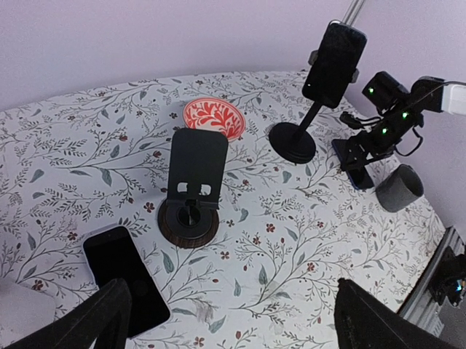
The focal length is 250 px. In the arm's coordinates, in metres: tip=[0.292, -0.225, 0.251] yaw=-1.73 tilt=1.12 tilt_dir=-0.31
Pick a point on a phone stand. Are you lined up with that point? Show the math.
Phone stand: pixel (188, 216)
Where the gripper would land, going straight down: (177, 320)
Offset right in the image ≈ 0.001 m
Offset up in the image ≈ 0.150 m
Image right, in the arm's axes = (cos(yaw), sin(yaw)) = (cos(-1.73), sin(-1.73)) = (-0.159, -0.987)
Image up, in the arm's axes = (-sin(yaw), cos(yaw)) = (0.987, -0.159)
Move = offset right * image right + offset up * image up = 0.001 * (-0.159, -0.987) + 0.150 * (0.987, -0.159) = (0.148, -0.025) m
Target = tip + move = (0.292, -0.225) + (0.148, -0.025) = (0.440, -0.250) m
Distance to move = sqrt(0.148^2 + (-0.025)^2) = 0.150 m
Lined up (within 0.02 m)? 0.150 >= 0.02, so no
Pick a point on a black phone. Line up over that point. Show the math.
Black phone: pixel (112, 254)
Where the gripper would land, going straight down: (177, 320)
Offset right in the image ≈ -0.097 m
Offset up in the image ≈ 0.075 m
Image right, in the arm's axes = (cos(yaw), sin(yaw)) = (cos(-1.73), sin(-1.73)) = (-0.159, -0.987)
Image up, in the arm's axes = (-sin(yaw), cos(yaw)) = (0.987, -0.159)
Move = offset right * image right + offset up * image up = -0.097 * (-0.159, -0.987) + 0.075 * (0.987, -0.159) = (0.089, 0.084) m
Target = tip + move = (0.292, -0.225) + (0.089, 0.084) = (0.381, -0.141) m
Distance to move = sqrt(0.089^2 + 0.084^2) = 0.122 m
Lined up to begin with (within 0.02 m)? 0.122 >= 0.02, so no
